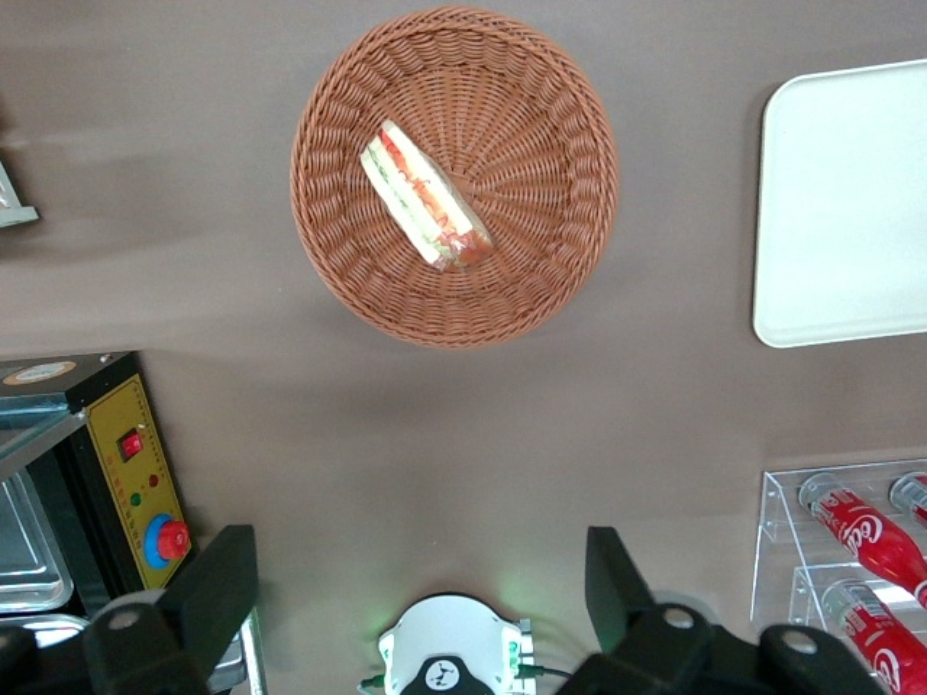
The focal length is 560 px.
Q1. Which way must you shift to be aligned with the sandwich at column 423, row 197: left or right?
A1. To center on the sandwich at column 423, row 197, the arm must translate left.

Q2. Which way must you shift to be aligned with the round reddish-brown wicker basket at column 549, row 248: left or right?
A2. To center on the round reddish-brown wicker basket at column 549, row 248, the arm must translate right.

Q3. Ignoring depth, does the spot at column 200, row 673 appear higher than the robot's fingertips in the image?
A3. No.

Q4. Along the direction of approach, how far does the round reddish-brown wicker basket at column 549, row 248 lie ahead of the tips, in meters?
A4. Moving straight along its axis, the tool tip reaches the level of the round reddish-brown wicker basket at column 549, row 248 after 0.410 meters.

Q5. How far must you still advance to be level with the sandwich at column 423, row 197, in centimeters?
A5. Looking down the gripper's axis, the fingertips are behind the sandwich at column 423, row 197 by 32.3 centimeters.

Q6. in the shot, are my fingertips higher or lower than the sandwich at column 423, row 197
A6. The fingertips are lower in the shot.

